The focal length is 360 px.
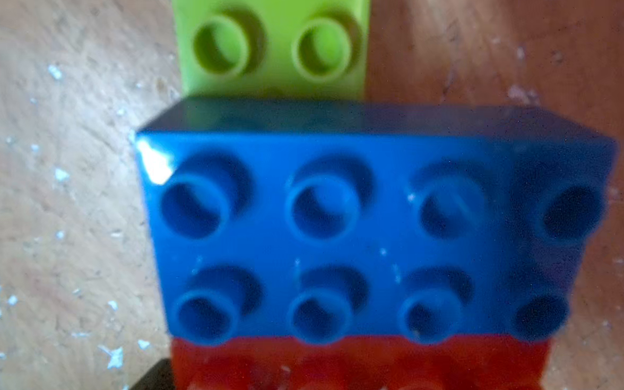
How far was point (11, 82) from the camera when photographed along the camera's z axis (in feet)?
0.28

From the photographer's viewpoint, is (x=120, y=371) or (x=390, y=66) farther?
(x=120, y=371)

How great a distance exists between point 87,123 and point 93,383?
79 mm

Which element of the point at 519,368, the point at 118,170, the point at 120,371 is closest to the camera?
the point at 519,368

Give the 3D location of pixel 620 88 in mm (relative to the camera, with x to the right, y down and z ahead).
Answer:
(77, -25, 84)

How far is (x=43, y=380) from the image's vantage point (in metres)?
0.12

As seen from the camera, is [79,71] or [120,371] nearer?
[79,71]

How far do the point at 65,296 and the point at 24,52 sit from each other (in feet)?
0.20

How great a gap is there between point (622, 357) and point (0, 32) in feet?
0.64

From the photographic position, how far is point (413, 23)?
0.08m

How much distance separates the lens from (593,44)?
0.262 ft

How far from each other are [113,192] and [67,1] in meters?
0.04

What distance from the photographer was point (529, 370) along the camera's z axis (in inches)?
2.72

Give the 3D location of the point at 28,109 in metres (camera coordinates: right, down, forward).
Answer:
(-0.067, -0.019, 0.087)

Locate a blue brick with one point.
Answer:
(370, 222)

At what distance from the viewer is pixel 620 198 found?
0.311 ft

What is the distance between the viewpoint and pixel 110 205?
0.316ft

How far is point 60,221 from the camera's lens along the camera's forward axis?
3.86 inches
